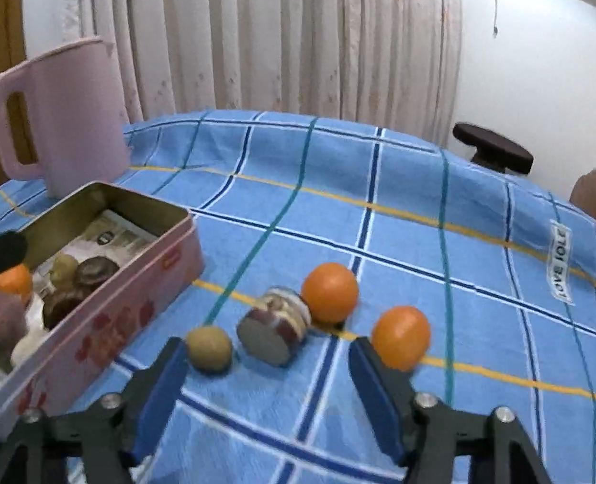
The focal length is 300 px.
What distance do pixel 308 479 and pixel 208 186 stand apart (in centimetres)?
29.6

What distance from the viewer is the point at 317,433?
122mm

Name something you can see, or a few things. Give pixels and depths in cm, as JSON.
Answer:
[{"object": "tablecloth", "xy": [443, 237], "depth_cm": 26.2}]

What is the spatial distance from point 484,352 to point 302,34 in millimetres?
1341

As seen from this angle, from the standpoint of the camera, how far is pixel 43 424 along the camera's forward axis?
44 mm

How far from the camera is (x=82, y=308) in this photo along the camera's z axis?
11.7cm

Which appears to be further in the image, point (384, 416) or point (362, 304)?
point (362, 304)

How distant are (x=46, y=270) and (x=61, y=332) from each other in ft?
0.47

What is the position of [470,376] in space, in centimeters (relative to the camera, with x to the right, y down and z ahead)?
(11.1, 8.0, 14.7)

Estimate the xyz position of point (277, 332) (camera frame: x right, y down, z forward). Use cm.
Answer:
(-1.0, 4.5, 14.0)

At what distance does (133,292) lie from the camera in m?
0.15

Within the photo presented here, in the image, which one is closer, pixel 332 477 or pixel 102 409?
pixel 102 409

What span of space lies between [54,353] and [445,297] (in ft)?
0.84

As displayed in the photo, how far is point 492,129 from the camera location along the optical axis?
1879 millimetres

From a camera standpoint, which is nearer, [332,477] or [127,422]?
[127,422]

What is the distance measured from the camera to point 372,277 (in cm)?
21.3

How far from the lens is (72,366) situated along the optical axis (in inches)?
4.43

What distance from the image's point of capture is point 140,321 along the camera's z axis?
0.16 m
